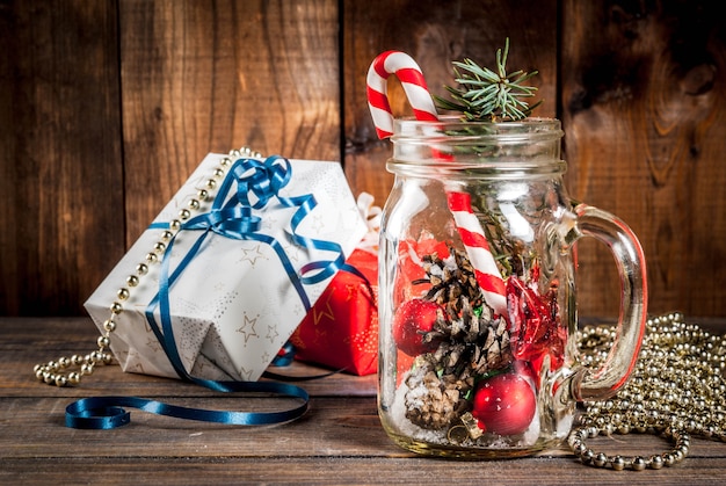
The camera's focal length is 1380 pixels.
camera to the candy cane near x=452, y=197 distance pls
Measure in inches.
25.6 inches
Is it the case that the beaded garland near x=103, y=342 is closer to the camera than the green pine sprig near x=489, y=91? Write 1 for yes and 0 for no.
0
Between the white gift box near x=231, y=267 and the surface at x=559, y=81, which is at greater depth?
the surface at x=559, y=81
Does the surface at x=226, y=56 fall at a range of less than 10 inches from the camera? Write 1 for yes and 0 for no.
0
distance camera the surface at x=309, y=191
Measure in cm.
78.9 centimeters
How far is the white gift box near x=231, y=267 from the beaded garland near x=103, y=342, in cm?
8.3 centimeters
